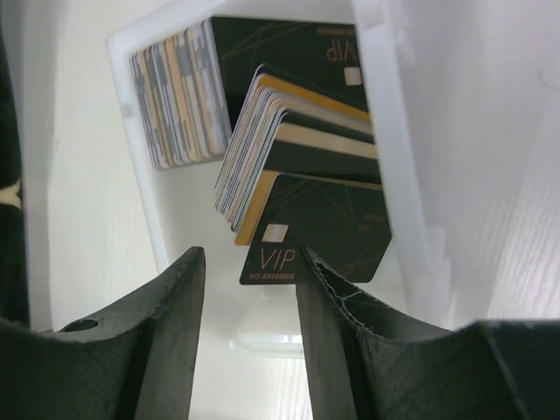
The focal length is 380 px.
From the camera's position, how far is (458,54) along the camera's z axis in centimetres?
18.1

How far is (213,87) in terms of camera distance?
14.8 cm

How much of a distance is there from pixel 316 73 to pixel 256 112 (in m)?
0.038

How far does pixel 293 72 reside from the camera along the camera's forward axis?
15.7cm

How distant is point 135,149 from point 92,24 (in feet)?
0.529

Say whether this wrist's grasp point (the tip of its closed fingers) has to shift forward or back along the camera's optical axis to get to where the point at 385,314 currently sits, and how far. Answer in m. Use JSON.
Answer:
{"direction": "back", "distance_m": 0.066}

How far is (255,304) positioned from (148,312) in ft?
0.570

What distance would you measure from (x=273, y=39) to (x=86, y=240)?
0.804ft

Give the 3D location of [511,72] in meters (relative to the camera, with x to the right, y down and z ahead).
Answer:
(0.102, -0.061, 0.175)

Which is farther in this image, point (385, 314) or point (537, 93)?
point (537, 93)

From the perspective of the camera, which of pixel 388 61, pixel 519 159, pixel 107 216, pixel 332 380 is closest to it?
pixel 332 380

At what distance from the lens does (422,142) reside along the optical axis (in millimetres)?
194

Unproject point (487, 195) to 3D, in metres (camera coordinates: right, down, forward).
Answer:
(0.098, -0.007, 0.187)

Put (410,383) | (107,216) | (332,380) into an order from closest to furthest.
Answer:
1. (410,383)
2. (332,380)
3. (107,216)

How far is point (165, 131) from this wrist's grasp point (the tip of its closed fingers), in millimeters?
65

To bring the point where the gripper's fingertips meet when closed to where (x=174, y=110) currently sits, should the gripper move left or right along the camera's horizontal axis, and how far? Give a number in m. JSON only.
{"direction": "left", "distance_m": 0.032}

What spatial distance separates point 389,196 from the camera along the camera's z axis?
0.132m

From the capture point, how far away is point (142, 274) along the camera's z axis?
29.0 centimetres

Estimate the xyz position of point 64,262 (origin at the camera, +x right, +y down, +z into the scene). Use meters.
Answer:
(-0.195, 0.048, 0.327)

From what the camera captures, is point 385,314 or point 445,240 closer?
point 385,314

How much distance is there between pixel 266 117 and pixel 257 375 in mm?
193

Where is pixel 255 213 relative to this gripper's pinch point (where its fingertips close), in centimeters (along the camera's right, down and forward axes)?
(0.3, -1.6, 0.4)

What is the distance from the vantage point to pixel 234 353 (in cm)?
26.6

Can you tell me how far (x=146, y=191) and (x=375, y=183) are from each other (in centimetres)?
10.6

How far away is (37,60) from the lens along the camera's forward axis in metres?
0.297

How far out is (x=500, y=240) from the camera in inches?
7.40
